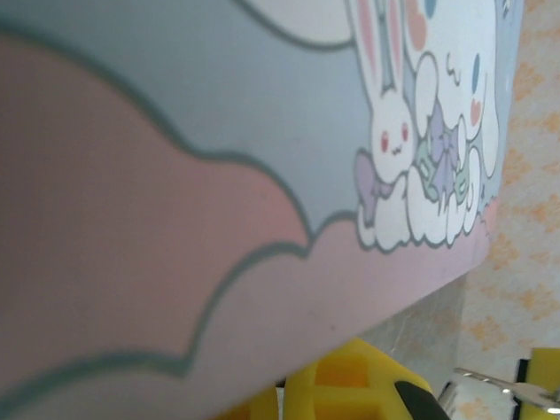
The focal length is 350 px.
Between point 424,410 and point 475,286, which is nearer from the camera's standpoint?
point 424,410

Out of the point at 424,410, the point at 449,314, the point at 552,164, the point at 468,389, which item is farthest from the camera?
the point at 468,389

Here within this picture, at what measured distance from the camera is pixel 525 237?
22.15 inches

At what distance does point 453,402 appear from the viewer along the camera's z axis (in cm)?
57.0

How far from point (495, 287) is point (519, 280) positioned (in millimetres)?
36

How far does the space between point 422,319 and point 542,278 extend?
0.314 m

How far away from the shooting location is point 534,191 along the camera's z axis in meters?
0.558

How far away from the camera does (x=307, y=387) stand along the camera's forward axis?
6.1 cm

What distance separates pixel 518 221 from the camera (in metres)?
0.568

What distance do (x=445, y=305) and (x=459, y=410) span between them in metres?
0.262

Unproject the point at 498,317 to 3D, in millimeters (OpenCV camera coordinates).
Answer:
(361, 178, 575)

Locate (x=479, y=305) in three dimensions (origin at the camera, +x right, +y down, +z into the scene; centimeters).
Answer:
(33.9, 16.1, 59.0)

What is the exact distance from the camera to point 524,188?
1.860 ft

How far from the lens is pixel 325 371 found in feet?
0.238

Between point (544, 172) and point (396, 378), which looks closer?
point (396, 378)

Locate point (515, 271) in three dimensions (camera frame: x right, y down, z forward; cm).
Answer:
(38.2, 10.0, 56.6)

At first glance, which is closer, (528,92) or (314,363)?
(314,363)

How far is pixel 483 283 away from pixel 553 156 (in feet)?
0.748

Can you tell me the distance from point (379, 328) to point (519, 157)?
47.2 centimetres

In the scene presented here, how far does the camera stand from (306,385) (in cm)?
6.2

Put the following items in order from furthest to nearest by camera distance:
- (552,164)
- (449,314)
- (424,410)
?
1. (552,164)
2. (449,314)
3. (424,410)

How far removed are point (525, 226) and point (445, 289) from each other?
23.2 centimetres

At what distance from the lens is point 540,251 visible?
0.550 meters
